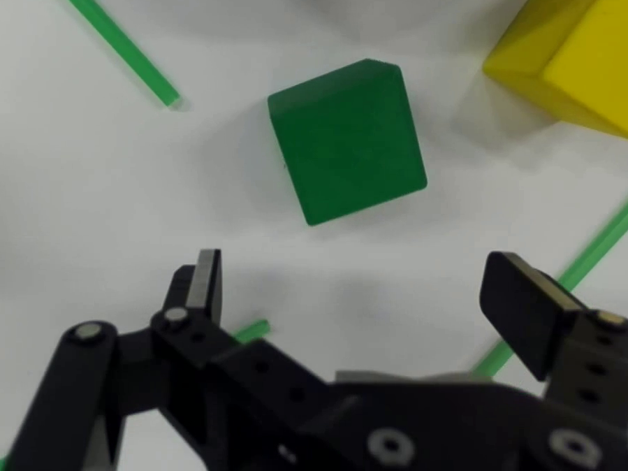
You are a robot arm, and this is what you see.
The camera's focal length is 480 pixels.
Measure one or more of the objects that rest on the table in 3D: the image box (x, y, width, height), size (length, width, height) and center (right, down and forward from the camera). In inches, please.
- green cube: [268, 59, 160, 167], [2.0, 1.9, 2.2], [0.4, -1.7, 8.1] in

